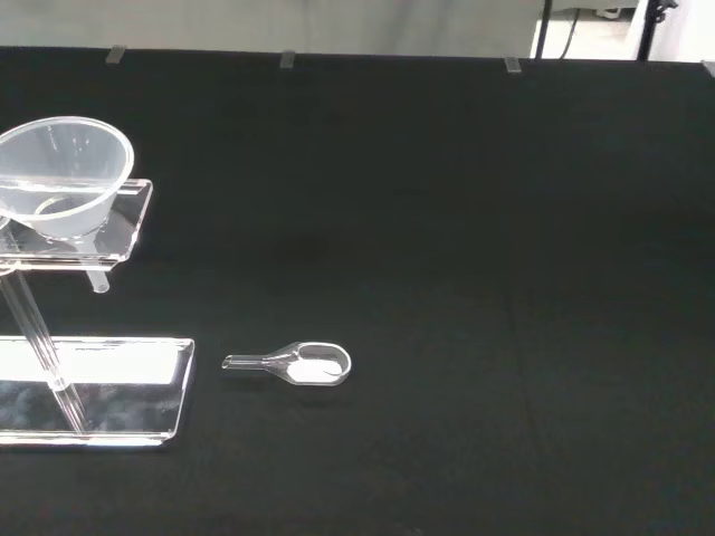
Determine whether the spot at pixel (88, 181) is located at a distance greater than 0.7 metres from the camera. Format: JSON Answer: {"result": false}
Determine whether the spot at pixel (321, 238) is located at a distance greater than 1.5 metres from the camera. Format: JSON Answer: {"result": false}
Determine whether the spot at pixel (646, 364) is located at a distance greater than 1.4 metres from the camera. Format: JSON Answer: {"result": false}
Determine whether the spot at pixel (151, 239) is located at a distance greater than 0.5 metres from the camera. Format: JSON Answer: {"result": true}
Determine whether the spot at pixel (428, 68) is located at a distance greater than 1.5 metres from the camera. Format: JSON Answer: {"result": false}
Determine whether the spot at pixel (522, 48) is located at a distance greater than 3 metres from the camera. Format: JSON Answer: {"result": false}
